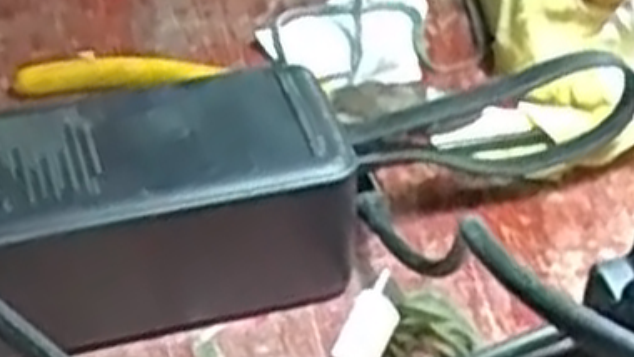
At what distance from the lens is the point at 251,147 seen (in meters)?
0.361

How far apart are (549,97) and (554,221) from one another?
59 mm

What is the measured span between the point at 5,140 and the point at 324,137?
3.48 inches

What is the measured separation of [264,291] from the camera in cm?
37.7

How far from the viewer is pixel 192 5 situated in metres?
0.515

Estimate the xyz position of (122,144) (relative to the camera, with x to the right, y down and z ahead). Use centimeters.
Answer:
(-5.4, -1.0, 36.4)

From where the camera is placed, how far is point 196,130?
0.368 metres

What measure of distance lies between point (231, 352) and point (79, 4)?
0.677ft

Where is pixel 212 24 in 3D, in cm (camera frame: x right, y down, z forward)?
(-4.1, -6.0, 50.8)

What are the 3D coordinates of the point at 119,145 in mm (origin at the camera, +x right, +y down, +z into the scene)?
(-55, -9, 363)

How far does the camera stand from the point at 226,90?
0.382 meters

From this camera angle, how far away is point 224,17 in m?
0.510

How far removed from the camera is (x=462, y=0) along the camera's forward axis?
0.514m

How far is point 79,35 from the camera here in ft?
1.669

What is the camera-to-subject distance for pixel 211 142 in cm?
36.4
